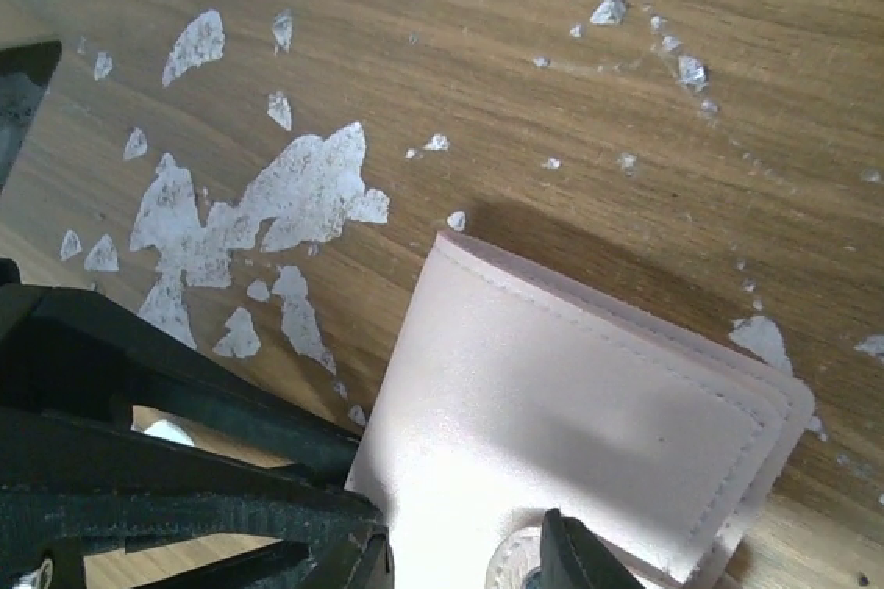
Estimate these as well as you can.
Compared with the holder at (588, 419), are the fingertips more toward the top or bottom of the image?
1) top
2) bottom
2
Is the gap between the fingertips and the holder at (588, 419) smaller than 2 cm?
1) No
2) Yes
1
